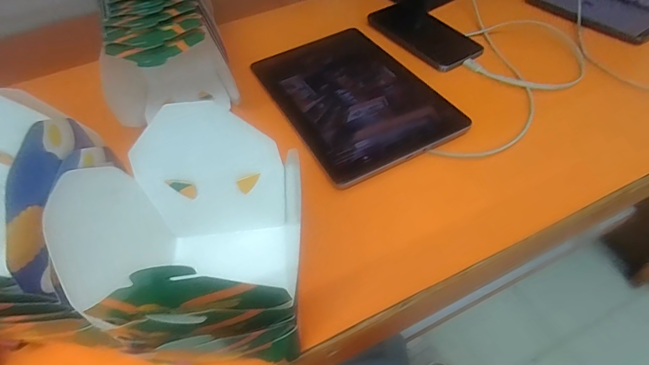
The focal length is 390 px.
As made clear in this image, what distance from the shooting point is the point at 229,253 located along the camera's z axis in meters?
0.315

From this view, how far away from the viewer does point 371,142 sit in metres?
0.404

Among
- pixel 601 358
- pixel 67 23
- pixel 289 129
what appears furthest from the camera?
pixel 601 358

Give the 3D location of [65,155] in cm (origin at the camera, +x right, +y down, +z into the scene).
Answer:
(-13.9, -1.5, 20.7)

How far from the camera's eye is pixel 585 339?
1.043 metres

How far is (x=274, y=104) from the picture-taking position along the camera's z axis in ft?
1.547

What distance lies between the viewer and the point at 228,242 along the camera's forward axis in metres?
0.312

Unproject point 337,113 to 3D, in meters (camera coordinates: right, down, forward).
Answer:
(0.015, -0.078, 0.437)

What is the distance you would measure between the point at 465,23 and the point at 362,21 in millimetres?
150

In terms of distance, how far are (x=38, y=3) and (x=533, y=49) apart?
31.01 inches

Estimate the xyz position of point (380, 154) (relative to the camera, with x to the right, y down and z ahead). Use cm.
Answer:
(5.7, -2.8, 39.4)

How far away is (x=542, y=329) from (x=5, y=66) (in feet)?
4.521

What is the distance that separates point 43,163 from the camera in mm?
189

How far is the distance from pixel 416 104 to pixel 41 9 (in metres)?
0.667

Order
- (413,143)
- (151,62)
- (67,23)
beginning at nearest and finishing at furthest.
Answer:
(151,62) < (413,143) < (67,23)

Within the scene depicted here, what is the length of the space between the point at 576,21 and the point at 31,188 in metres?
0.627

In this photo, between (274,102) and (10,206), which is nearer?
(10,206)

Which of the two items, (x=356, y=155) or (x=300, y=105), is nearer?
(x=356, y=155)

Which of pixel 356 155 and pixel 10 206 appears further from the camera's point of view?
pixel 356 155

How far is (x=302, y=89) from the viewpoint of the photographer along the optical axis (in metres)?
0.470

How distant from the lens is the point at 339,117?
0.433m

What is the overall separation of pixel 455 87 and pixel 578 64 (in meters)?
0.156

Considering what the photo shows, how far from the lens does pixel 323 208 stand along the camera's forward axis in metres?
0.435
